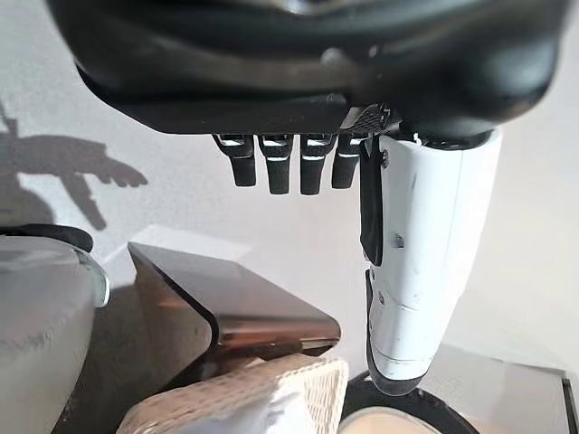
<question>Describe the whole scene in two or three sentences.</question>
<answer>A black and white robotic hand reaches in from the top of the view, with four short black fingertips showing and a large white thumb-like part on the right. Below it are a shiny brownish object with a dark edge, a woven light-colored basket with something white in it, and a rounded pale object at the left. The background is a pale surface with a dark shadow of a hand on the left.</answer>
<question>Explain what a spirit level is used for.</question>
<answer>A spirit level is used to check whether a surface is perfectly horizontal or vertical.</answer>
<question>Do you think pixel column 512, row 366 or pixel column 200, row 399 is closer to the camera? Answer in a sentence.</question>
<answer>Out of pixel column 512, row 366 and pixel column 200, row 399, closest to the camera is pixel column 200, row 399.</answer>
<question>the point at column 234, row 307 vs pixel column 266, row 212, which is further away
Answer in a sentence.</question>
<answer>Comparing the point at column 234, row 307 with pixel column 266, row 212, the object at greater depth is pixel column 266, row 212.</answer>
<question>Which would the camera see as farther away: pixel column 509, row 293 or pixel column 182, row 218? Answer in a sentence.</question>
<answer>As for pixel column 509, row 293 and pixel column 182, row 218, the farther away is pixel column 509, row 293.</answer>
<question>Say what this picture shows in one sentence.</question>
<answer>It shows a close view of a black and white robotic hand above a woven basket, a shiny brownish object and other items against a pale background.</answer>
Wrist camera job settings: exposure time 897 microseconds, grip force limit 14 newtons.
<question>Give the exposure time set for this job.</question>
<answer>897 microseconds</answer>
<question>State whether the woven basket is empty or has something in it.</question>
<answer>The woven basket has something white in it.</answer>
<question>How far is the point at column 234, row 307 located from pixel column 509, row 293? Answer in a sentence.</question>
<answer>The segment joining the point at column 234, row 307 and pixel column 509, row 293 has a length of 60.9 inches.</answer>
